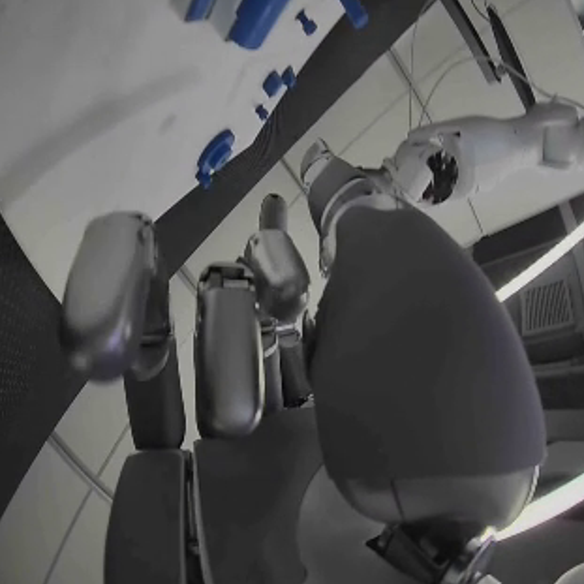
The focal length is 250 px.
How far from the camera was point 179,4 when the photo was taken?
91 mm

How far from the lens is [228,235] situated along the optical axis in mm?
1311

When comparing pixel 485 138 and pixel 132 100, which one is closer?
pixel 132 100

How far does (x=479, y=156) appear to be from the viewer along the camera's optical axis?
12.46 inches

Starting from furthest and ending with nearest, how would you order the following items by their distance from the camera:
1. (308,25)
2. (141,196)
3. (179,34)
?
(141,196), (308,25), (179,34)

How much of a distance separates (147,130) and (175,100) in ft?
0.10

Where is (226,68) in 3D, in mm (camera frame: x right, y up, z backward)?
(-63, 156, -187)

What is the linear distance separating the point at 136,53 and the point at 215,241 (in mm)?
1305

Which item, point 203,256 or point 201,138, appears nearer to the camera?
point 201,138

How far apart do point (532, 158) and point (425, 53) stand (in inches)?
48.95

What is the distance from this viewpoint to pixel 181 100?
0.574 ft

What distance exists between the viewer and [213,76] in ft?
0.60

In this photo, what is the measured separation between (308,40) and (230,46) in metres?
0.16

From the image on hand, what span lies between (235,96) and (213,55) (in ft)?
0.32

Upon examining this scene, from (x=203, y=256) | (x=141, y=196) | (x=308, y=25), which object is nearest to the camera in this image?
(x=308, y=25)

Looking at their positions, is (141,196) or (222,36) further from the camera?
(141,196)

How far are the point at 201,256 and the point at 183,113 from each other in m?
1.27

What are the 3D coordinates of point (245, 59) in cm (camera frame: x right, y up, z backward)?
(-4.9, 17.2, -19.5)

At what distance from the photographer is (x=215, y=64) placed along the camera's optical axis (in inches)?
6.70

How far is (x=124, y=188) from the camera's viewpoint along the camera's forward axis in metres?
0.20

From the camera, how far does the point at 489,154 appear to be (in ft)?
1.03

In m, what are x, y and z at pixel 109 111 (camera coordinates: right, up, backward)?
(-0.115, 0.083, -0.117)

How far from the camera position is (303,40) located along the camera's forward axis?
9.77 inches
